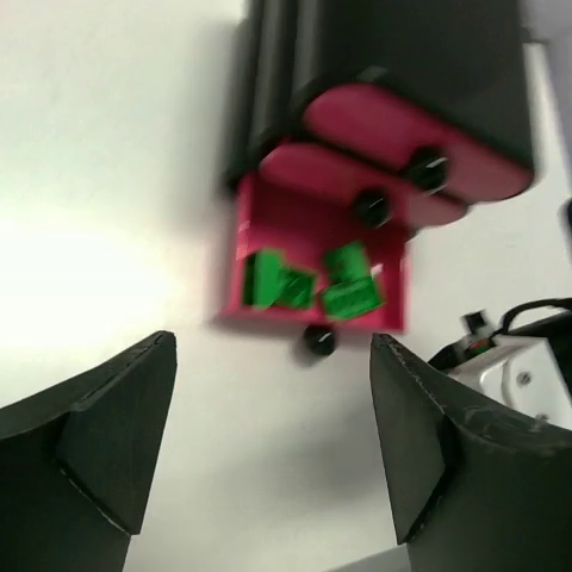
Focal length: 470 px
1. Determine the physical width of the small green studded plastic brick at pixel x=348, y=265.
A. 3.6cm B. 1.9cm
A
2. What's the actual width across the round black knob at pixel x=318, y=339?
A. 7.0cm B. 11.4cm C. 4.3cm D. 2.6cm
D
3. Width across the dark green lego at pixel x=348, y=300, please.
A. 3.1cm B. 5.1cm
A
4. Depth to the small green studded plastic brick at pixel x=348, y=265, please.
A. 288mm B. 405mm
B
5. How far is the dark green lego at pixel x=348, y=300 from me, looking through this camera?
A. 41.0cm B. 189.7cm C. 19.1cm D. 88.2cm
A
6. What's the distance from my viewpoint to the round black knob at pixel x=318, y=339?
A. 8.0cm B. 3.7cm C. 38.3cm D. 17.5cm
C
